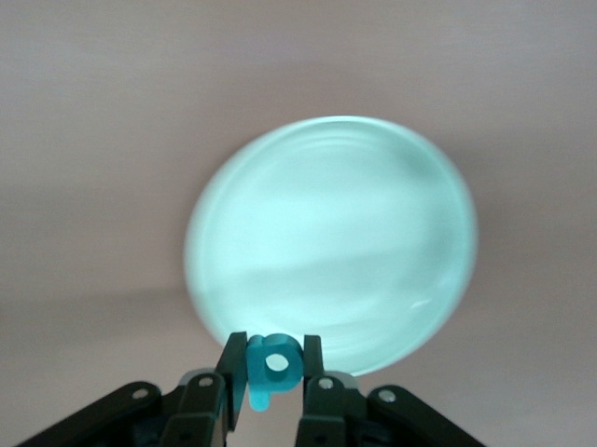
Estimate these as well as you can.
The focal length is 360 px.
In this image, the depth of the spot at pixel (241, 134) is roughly 23.8 cm.
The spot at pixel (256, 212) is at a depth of 25.3 cm.
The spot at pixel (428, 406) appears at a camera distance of 10.5 cm.
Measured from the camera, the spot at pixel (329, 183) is 25.3 cm away.
